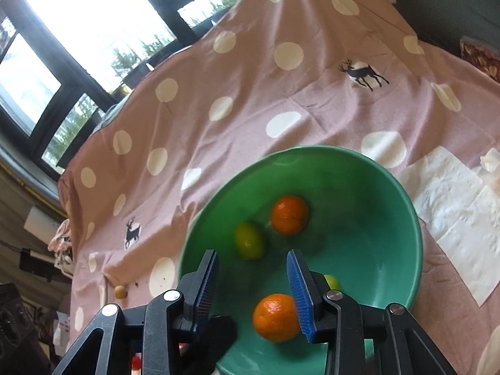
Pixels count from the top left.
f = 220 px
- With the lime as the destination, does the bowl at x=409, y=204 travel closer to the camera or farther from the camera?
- farther
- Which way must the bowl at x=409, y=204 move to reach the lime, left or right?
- left
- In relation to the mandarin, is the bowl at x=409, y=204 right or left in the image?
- right
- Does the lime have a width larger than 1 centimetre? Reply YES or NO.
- YES
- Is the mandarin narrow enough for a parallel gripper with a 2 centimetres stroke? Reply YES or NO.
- NO
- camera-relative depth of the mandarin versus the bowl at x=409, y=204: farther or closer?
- farther
